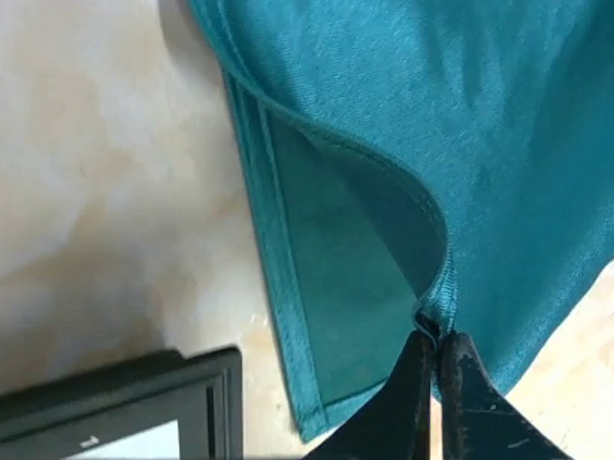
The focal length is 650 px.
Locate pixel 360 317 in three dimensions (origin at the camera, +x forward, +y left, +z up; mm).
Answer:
(198, -17, -27)

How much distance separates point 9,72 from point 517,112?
0.13 m

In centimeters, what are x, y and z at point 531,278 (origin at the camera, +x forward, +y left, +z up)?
(19.3, -7.0, -1.5)

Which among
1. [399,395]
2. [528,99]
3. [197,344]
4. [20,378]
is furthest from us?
[528,99]

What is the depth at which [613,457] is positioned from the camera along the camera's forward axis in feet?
1.17

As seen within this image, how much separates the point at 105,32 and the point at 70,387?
0.242 feet

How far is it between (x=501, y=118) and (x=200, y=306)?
0.10 meters

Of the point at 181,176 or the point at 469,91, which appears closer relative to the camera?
the point at 181,176

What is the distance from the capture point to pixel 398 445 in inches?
3.23

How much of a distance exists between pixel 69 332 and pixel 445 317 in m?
0.08

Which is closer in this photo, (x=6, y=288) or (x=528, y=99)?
(x=6, y=288)

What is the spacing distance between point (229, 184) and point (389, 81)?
0.05 meters

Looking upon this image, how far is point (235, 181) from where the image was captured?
161 mm

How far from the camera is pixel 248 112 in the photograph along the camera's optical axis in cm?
15.5

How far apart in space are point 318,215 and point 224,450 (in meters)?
0.06

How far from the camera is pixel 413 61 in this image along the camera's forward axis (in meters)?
0.17

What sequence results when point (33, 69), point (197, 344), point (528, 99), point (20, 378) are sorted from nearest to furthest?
point (33, 69) < point (20, 378) < point (197, 344) < point (528, 99)

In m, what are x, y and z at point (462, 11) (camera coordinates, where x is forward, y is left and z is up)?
(0.173, -0.042, 0.059)

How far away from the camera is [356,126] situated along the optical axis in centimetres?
16.9

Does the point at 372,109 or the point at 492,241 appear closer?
the point at 372,109

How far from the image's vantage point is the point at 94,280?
153mm

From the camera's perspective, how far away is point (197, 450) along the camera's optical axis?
0.16 metres

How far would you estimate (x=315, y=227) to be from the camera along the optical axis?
178 millimetres
